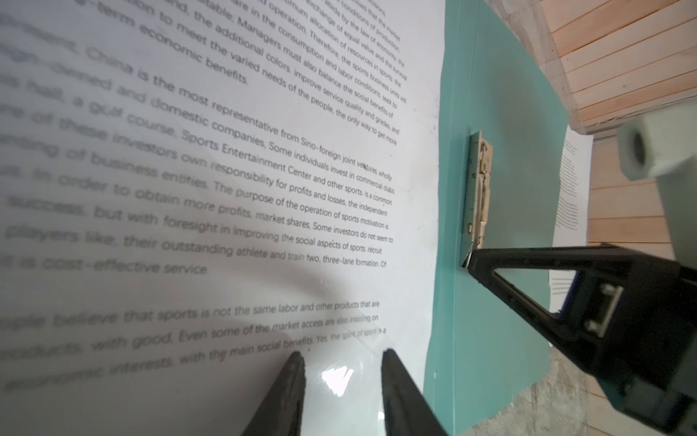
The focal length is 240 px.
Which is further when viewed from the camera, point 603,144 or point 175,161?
point 603,144

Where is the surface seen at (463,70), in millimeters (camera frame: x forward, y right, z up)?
(182, 91, 107)

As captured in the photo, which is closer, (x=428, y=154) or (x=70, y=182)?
(x=70, y=182)

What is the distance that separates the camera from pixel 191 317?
7.4 cm

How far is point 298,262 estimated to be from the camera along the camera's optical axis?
96mm

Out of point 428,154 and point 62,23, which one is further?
point 428,154

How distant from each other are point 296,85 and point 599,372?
197 millimetres

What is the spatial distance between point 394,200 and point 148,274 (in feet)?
0.348

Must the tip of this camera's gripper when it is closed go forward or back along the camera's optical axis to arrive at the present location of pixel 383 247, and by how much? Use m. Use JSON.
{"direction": "forward", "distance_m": 0.031}

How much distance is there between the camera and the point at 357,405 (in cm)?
11.4

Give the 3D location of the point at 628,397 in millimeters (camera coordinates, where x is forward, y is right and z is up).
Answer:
(109, 129, -72)

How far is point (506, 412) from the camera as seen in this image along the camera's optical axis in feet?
0.746

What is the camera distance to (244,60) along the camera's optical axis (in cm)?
8.7

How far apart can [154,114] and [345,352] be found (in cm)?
10.8

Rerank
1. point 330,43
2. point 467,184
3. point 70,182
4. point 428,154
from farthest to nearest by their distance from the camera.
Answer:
point 467,184 → point 428,154 → point 330,43 → point 70,182

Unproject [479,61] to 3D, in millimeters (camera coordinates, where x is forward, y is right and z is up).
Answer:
(199, 113, 124)

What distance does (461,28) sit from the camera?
18.3 cm

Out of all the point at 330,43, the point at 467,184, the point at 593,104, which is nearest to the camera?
the point at 330,43

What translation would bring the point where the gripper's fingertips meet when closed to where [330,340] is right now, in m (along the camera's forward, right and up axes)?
(0.011, -0.004, 0.004)

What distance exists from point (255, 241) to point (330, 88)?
0.071m

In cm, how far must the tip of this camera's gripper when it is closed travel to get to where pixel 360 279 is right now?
3.5

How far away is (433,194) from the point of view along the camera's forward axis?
6.03 inches

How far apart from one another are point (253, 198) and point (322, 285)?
0.043 metres

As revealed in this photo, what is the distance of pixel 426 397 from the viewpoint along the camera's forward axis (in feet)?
0.478

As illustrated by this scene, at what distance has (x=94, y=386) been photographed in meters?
0.061

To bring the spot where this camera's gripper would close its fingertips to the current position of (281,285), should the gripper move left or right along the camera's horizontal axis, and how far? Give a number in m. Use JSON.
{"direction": "left", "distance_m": 0.022}

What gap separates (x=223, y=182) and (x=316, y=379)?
8.0 centimetres
